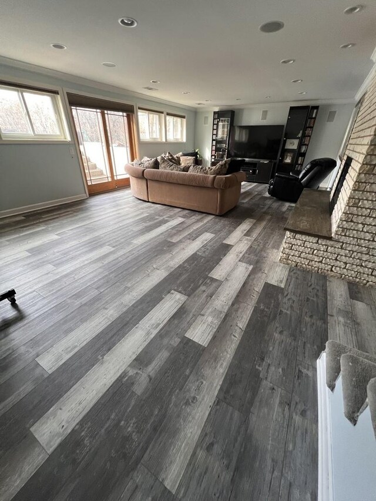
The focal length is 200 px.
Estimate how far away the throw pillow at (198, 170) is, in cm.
367.8
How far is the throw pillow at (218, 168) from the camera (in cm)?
352.5
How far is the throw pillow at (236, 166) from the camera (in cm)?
371.5
